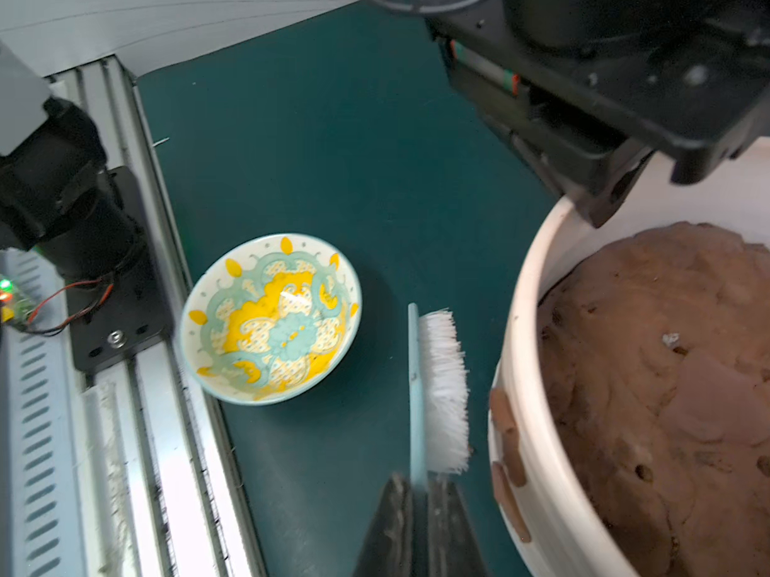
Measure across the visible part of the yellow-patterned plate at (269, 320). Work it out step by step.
Actual size ≈ 12.8 cm
Edge pixels: (191, 369), (351, 267)
Size in pixels = √((351 - 191)² + (369 - 267)²) = 190 px
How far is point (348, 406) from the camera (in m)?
0.32
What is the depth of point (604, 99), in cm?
11.3
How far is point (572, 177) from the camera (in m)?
0.14
